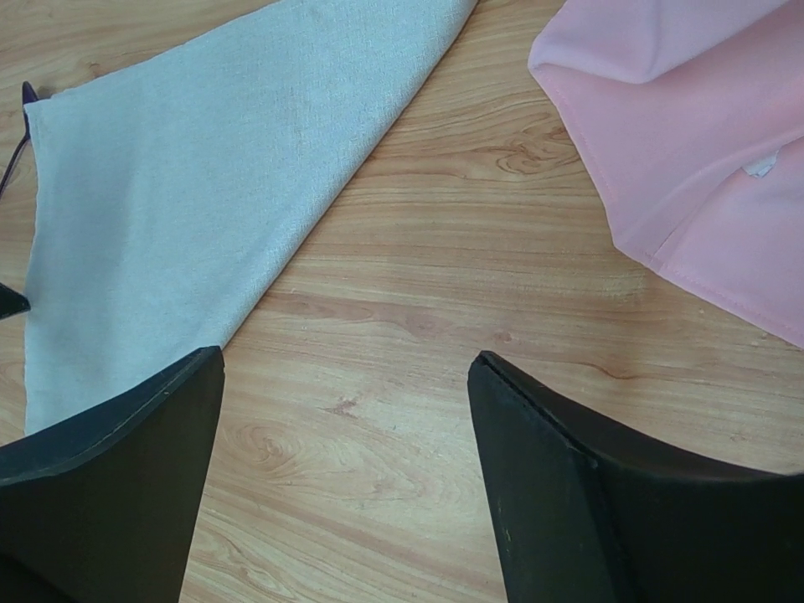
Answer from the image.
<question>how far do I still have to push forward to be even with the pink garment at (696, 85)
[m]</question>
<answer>About 0.14 m</answer>
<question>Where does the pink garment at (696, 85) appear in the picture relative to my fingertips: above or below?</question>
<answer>Above</answer>
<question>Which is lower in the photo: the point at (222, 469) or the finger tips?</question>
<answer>The point at (222, 469)</answer>
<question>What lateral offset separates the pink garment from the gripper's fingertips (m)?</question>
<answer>Right by 0.16 m</answer>
